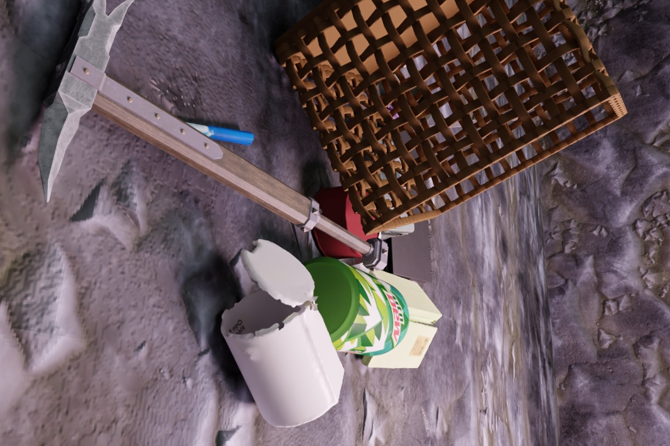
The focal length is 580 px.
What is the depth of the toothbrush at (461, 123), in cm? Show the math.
Opposite edges: (418, 120), (513, 125)
True span across the line of sight ≈ 14.5 cm
Apparent span = sqrt((513 - 418)^2 + (125 - 120)^2) = 95 px
Depth = focal length * true span / apparent span = 580 * 14.5 / 95 = 88.5 cm
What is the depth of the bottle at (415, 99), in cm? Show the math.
Opposite edges: (417, 88), (394, 119)
True span across the line of sight ≈ 6.2 cm
Apparent span = sqrt((417 - 394)^2 + (119 - 88)^2) = 39 px
Depth = focal length * true span / apparent span = 580 * 6.2 / 39 = 92.2 cm
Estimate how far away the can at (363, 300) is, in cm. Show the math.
Opposite edges: (317, 306), (407, 306)
True span across the line of sight ≈ 9.1 cm
Apparent span = 407 - 317 = 90 px
Depth = focal length * true span / apparent span = 580 * 9.1 / 90 = 58.6 cm
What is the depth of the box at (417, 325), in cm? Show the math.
Opposite edges: (392, 273), (392, 368)
True span across the line of sight ≈ 12.4 cm
Apparent span = 368 - 273 = 95 px
Depth = focal length * true span / apparent span = 580 * 12.4 / 95 = 75.7 cm
